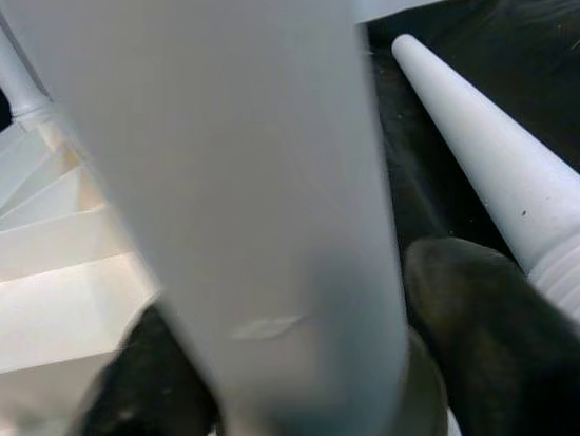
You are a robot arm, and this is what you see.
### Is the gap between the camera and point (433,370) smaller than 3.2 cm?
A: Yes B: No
B

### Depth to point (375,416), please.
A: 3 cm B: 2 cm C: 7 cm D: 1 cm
C

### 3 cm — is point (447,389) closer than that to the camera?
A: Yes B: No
B

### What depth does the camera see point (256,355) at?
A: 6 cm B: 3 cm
A

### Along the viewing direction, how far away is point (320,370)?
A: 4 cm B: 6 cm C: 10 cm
B

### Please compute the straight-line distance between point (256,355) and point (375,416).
2 cm.

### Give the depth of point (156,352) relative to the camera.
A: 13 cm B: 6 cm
B

